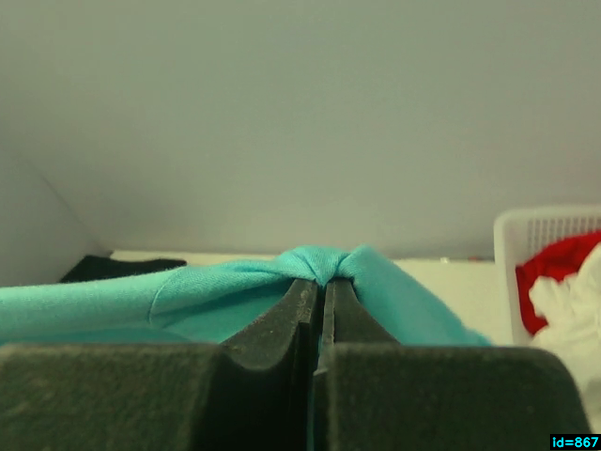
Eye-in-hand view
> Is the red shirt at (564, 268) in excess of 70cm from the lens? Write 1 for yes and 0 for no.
0
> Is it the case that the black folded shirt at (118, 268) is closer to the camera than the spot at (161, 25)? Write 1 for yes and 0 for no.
0
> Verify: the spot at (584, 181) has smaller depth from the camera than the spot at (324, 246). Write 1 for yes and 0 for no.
1
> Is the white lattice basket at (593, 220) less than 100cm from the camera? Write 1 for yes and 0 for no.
1
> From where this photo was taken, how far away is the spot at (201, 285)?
14.4cm
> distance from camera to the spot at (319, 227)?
75.3cm
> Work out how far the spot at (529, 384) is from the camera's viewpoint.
3.0cm
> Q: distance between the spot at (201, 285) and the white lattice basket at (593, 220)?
61.6cm
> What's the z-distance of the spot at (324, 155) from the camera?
63.4cm
